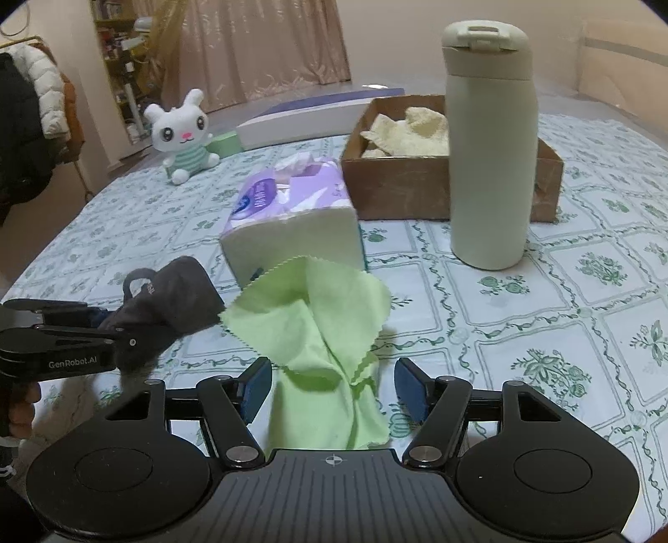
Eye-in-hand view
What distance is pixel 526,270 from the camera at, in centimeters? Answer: I'd say 21.2 cm.
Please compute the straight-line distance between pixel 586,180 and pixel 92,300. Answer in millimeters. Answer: Looks like 644 mm.
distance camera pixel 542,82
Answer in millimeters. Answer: It's 1018 mm away.
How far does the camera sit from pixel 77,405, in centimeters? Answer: Approximately 18.8 cm.
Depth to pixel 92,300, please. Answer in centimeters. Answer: The camera is 30.1 cm from pixel 92,300.
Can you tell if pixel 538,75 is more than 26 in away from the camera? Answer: yes
